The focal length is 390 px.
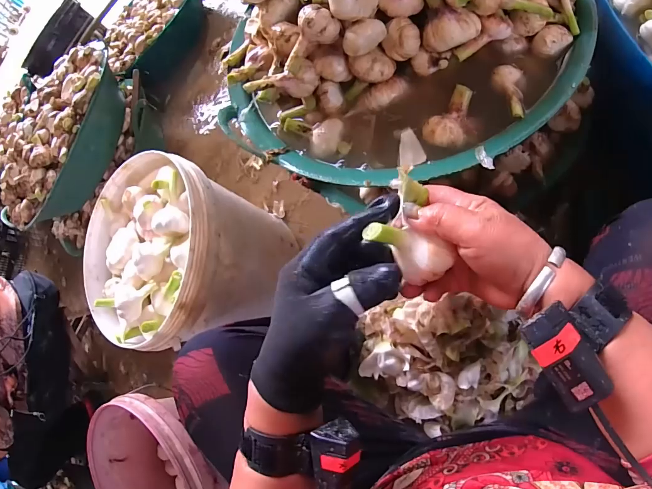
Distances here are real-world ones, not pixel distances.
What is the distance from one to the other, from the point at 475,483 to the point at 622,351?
0.465ft

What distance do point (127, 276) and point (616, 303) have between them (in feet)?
2.020

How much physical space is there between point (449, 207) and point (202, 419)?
0.312 metres

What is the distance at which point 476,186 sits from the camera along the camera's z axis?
1.731ft

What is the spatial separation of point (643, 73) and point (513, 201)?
0.885 ft

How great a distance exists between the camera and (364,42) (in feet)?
1.265

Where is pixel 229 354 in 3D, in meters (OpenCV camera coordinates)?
(-0.103, 0.109, 0.378)

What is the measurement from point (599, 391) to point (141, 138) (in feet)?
3.599

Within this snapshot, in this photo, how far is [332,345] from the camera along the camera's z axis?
254 mm

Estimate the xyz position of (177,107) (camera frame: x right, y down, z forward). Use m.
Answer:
(-0.505, -0.441, 1.147)

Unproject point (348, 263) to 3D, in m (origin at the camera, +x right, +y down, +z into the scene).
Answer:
(0.017, 0.014, 0.289)

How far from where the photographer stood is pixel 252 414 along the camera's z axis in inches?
10.66

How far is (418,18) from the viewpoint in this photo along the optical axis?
38.2cm

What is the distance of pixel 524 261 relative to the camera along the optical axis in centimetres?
23.0

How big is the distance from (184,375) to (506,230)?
1.085 ft

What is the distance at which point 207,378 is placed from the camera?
1.175 feet

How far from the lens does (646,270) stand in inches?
8.35

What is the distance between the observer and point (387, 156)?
0.441 meters
